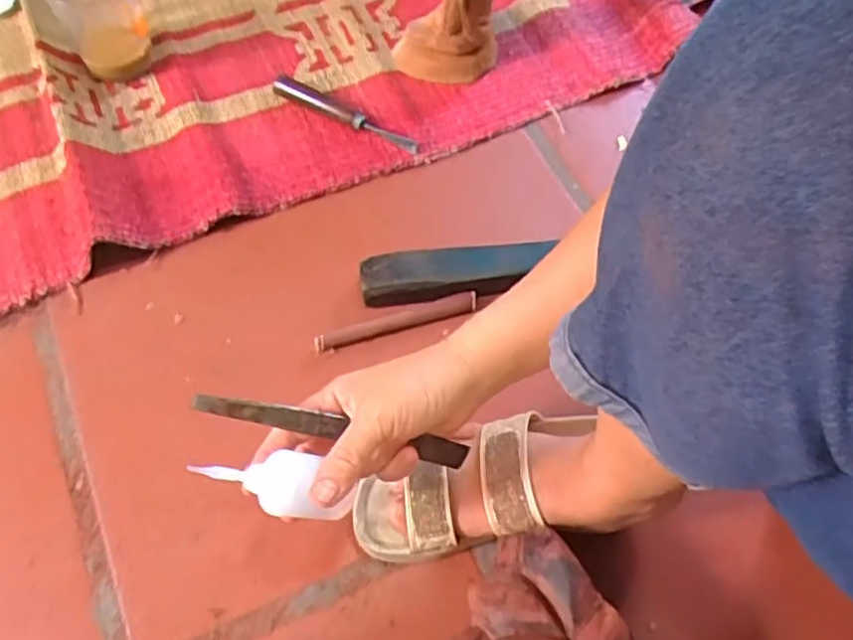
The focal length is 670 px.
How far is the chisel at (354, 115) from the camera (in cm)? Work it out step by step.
Opposite edges: (273, 81), (420, 148)
Physical size ≈ 16.8 cm
Size in pixels = √((420 - 273)² + (148 - 81)²) = 162 px
Distance = focal length × physical size / size in pixels = 670 × 16.8 / 162 = 69.5 cm
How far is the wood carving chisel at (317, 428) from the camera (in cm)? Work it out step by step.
Opposite edges: (195, 395), (465, 456)
Physical size ≈ 16.8 cm
Size in pixels = √((465 - 195)² + (456 - 395)²) = 277 px
Distance = focal length × physical size / size in pixels = 670 × 16.8 / 277 = 40.6 cm
